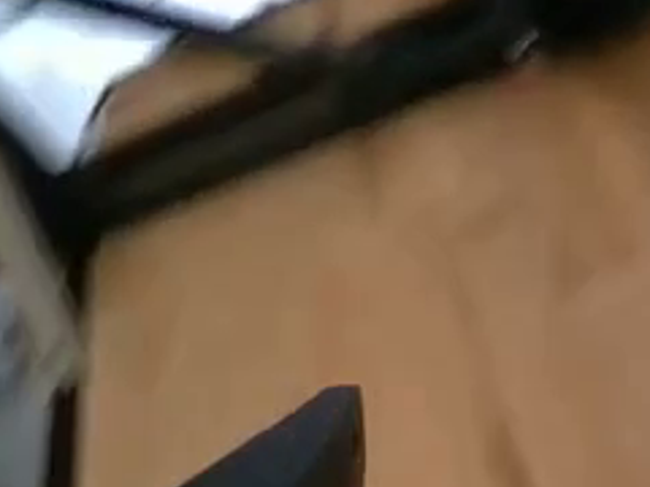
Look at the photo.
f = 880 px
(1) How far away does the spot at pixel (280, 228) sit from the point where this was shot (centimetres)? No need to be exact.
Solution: 53 centimetres
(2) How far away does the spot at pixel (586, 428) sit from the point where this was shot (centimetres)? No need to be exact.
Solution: 37 centimetres
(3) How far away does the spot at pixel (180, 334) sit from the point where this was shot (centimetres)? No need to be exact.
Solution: 51 centimetres
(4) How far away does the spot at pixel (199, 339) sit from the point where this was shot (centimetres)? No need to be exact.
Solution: 50 centimetres
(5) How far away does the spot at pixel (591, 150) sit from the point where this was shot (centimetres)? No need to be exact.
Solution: 47 centimetres
